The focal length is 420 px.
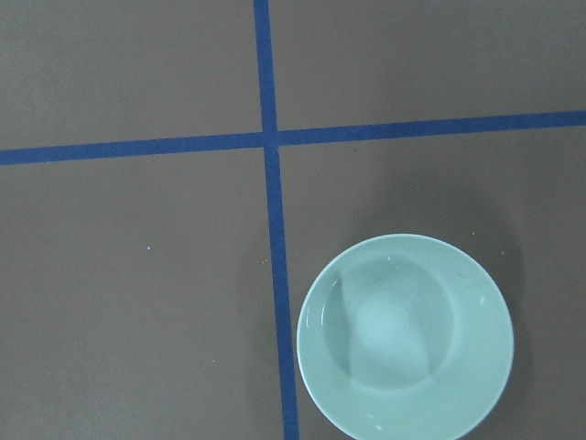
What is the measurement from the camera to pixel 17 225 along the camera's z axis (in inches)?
11.35

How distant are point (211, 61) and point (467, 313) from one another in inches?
9.21

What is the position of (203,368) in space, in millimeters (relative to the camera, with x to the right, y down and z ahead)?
(-60, 99, 287)

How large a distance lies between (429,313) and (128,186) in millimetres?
218

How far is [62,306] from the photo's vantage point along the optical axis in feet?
0.945

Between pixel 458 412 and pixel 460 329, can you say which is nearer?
pixel 458 412

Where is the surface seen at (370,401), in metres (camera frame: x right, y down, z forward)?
(0.049, 0.114, 0.271)

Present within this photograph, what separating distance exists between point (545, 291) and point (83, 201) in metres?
0.316

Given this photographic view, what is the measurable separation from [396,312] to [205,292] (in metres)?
0.128

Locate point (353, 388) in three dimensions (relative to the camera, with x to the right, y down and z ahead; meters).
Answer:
(0.039, 0.107, 0.274)

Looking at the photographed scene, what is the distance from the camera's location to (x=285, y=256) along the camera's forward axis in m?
0.286

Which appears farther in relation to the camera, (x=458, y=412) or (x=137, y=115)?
(x=137, y=115)

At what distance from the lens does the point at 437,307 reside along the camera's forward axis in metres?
0.279

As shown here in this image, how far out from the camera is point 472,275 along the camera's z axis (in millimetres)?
251

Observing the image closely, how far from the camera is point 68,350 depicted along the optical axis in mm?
288

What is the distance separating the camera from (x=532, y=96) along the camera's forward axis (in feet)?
0.928

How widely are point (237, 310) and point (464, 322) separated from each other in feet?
0.486

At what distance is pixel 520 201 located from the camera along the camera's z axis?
28.3cm

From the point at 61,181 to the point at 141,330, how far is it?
11.5cm

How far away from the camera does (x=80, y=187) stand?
288 mm
